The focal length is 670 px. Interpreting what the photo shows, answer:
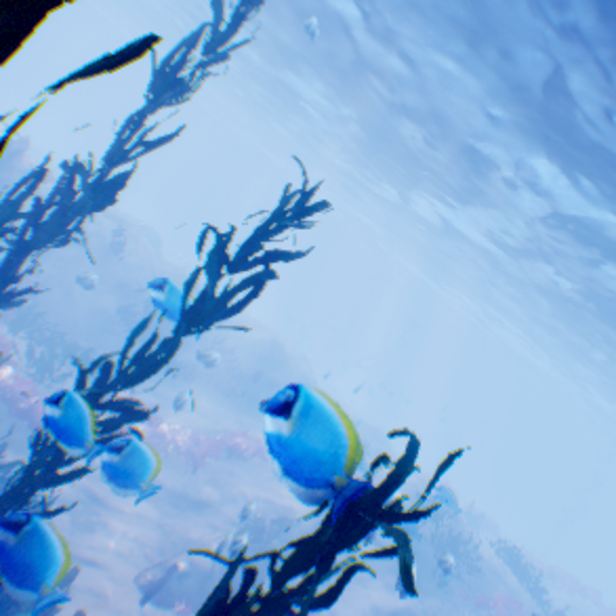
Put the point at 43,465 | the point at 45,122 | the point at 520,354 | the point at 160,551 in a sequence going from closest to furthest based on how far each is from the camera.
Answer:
the point at 43,465 < the point at 160,551 < the point at 520,354 < the point at 45,122

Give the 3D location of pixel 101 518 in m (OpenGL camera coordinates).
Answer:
(-3.84, -4.01, -15.12)

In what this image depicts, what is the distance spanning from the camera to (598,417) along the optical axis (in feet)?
204

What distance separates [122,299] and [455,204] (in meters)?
14.4

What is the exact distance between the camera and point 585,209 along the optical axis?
18.4m

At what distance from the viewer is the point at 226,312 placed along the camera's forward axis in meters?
6.78

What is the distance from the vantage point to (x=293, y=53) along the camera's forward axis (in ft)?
91.5

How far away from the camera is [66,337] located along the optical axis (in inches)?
845

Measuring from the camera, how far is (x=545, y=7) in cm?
1124

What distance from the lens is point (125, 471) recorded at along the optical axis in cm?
703

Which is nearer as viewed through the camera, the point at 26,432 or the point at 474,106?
the point at 26,432

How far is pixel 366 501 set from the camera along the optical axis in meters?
3.55

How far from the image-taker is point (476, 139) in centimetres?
2028

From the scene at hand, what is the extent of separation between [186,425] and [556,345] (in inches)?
1210

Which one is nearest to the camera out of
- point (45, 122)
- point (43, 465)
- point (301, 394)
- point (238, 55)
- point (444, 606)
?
point (301, 394)

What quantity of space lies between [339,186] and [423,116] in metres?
31.3

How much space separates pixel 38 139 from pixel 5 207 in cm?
6003

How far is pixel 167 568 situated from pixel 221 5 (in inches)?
422

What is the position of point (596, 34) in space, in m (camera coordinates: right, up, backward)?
(5.11, 4.88, -10.77)

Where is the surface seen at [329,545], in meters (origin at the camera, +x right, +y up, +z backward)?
(0.15, -1.19, -3.70)

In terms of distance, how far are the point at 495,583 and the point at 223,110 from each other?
54.0 meters

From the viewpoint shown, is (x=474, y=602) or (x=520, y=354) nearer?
(x=474, y=602)
